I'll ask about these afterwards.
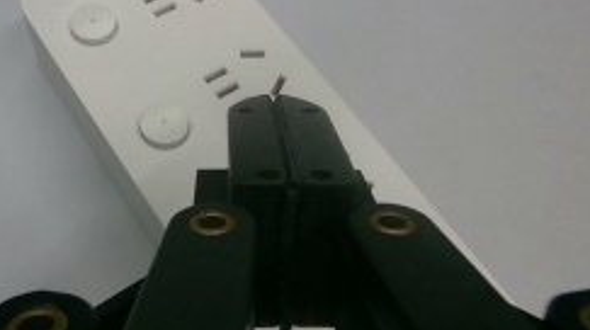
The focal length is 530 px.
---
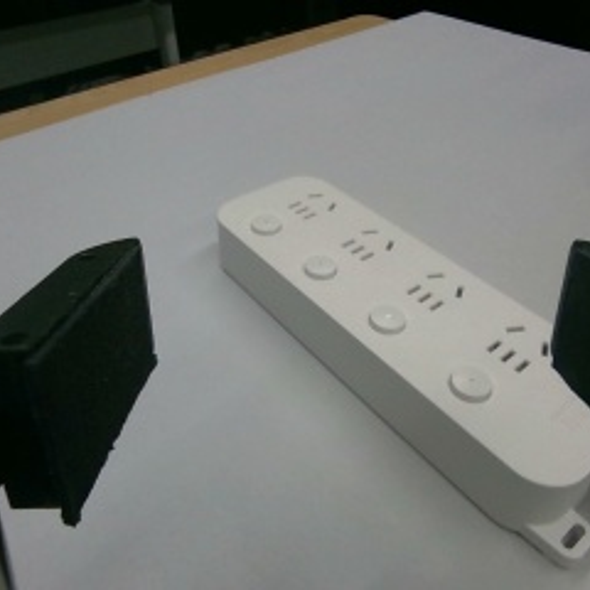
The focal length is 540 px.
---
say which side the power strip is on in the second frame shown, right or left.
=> right
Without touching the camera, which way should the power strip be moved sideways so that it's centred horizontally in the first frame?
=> right
